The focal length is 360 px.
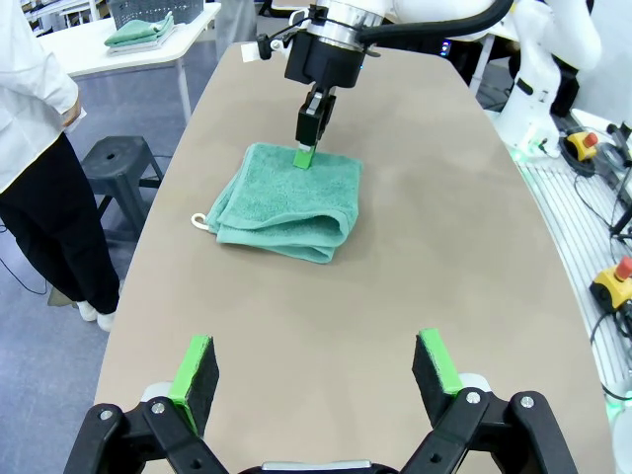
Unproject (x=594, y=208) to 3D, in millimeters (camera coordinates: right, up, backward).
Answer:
(748, 92, -748)

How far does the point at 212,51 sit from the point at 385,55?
243.9cm

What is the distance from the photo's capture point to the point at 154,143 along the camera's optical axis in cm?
196.7

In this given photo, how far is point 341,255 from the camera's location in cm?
43.5

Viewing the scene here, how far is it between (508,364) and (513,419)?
1.078 feet

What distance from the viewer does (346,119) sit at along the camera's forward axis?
0.619 m

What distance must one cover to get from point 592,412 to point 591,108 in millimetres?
3317

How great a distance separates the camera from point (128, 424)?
0.084 meters

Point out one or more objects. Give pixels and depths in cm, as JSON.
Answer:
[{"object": "green towel", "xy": [287, 202], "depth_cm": 46.0}]

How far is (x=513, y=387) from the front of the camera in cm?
33.5

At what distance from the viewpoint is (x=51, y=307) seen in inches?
49.79

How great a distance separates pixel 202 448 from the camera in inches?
2.84

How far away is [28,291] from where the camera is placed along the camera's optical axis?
4.237 feet

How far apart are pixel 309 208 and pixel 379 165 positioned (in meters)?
0.166

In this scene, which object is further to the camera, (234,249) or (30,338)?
(30,338)

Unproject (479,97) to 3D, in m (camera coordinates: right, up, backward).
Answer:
(1.175, 1.045, -2.231)

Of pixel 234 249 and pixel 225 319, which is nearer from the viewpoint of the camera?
pixel 225 319

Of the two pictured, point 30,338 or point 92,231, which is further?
point 30,338
